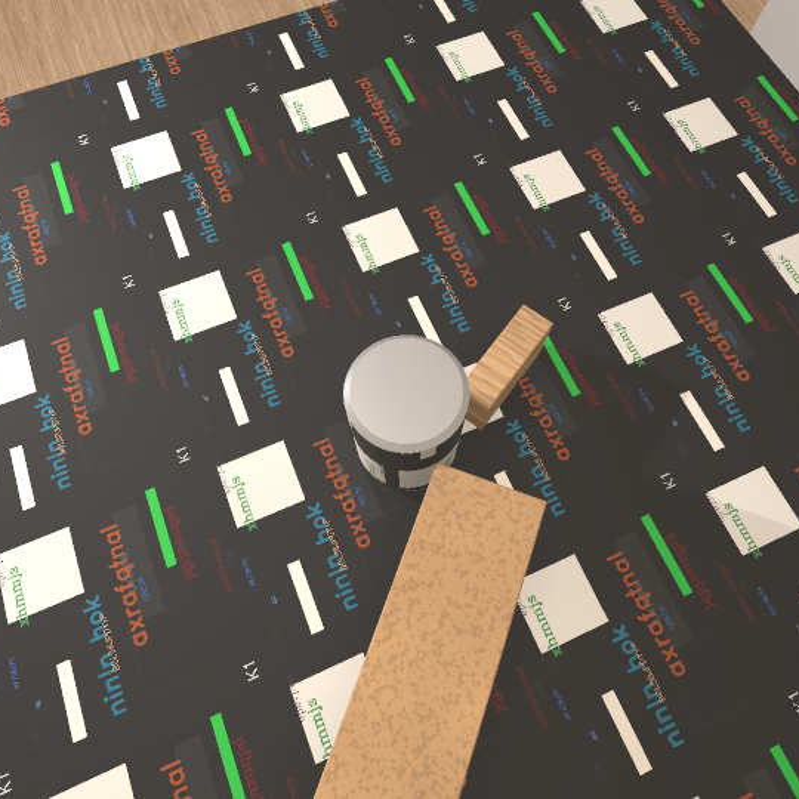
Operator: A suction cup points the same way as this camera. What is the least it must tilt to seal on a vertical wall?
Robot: 70°
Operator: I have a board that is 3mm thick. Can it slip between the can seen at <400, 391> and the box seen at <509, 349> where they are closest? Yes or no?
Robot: yes
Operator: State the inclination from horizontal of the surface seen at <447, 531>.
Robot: 0°
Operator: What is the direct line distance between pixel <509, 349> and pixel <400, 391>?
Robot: 110mm
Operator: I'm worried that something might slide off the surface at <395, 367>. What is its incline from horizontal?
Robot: 0°
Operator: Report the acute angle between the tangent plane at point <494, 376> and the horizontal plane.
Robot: 0°
